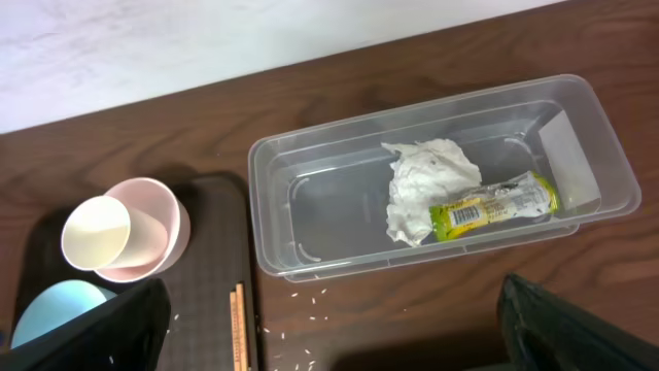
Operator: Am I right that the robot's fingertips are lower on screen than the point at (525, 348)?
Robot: no
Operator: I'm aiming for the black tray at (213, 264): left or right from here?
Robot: left
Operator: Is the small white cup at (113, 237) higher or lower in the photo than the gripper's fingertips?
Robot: higher
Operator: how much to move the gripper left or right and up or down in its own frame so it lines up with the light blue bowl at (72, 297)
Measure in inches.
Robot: left by 12.1 inches / down by 8.5 inches
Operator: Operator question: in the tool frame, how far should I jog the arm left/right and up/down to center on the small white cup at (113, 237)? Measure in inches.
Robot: left by 8.6 inches / down by 4.7 inches
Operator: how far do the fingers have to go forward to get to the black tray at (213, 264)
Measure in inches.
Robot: 9.9 inches
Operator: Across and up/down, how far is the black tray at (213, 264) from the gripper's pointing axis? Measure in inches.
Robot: left by 5.4 inches / down by 7.2 inches
